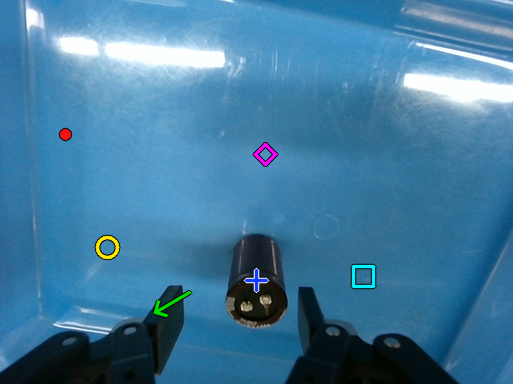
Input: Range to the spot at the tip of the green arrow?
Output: 130 mm
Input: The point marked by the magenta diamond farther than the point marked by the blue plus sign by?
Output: 25 mm
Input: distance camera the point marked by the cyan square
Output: 198 mm
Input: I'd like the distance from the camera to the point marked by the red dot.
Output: 168 mm
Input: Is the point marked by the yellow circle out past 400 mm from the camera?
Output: no
